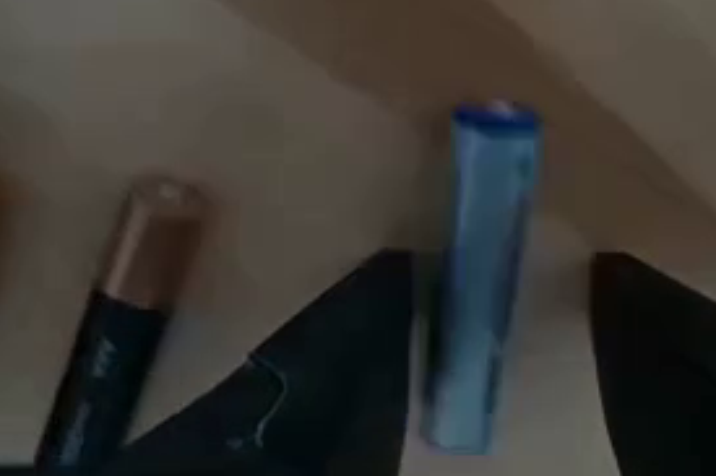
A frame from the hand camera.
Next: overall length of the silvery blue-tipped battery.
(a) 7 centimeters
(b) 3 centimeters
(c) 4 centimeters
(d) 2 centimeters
(c)

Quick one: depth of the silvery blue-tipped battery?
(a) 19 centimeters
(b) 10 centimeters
(b)

